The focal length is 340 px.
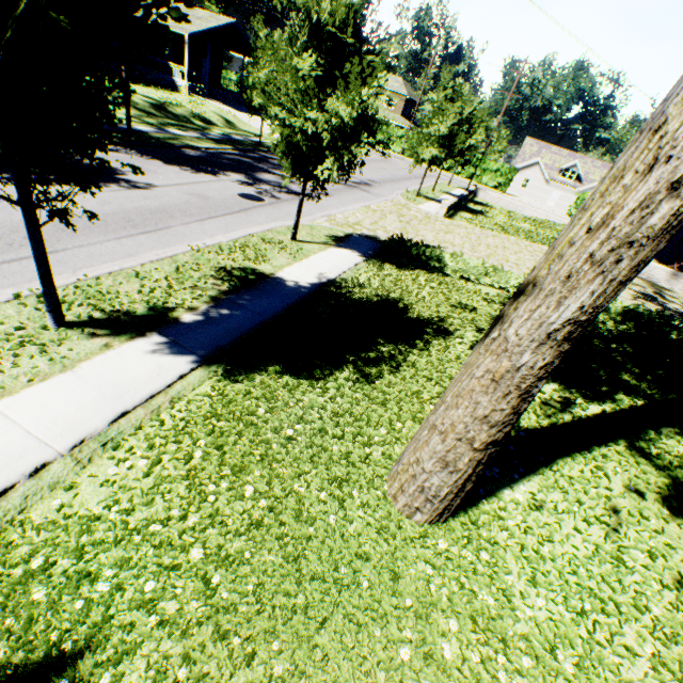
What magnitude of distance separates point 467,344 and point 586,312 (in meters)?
5.55

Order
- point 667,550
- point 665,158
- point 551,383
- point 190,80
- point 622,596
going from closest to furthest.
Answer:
point 665,158
point 622,596
point 667,550
point 551,383
point 190,80

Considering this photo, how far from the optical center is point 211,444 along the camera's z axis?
4309 mm

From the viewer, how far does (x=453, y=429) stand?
10.8 feet

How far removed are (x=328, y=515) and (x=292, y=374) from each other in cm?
246

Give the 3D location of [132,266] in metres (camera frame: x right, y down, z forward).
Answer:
(-4.41, -1.59, 7.22)

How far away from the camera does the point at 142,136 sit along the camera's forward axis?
16.6 meters

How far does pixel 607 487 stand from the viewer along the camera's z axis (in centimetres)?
476

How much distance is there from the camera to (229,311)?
6.90m

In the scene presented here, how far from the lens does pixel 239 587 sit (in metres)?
3.11

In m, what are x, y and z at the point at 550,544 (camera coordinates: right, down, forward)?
(2.44, 2.38, 4.00)

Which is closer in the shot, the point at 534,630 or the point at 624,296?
the point at 534,630

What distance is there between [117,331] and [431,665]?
5.91 metres

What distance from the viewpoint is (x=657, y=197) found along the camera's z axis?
2029 mm

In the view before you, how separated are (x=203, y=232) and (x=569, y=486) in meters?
10.2

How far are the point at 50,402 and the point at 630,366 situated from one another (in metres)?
10.9

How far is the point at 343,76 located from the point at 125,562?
408 inches

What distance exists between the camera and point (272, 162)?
20.8 metres

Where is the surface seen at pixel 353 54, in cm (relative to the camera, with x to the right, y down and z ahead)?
(30, -701, 836)

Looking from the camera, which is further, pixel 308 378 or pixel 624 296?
pixel 624 296

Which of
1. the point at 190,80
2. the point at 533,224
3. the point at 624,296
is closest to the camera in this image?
the point at 624,296

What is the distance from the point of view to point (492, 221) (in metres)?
25.4

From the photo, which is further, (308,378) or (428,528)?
(308,378)
